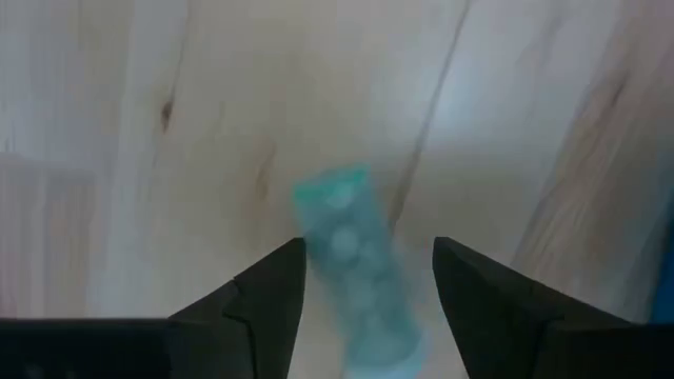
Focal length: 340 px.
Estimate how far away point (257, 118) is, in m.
0.101
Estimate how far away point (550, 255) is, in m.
0.118
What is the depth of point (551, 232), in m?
0.116
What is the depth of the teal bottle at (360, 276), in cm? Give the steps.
Physical size ≈ 2.5 cm
Endpoints: (327, 287), (398, 266)
Size in the image = √((398 − 327)² + (287 − 266)²) = 74 px
Depth = focal length × physical size ÷ size in the image = 340 × 2.5 ÷ 74 = 11.5 cm
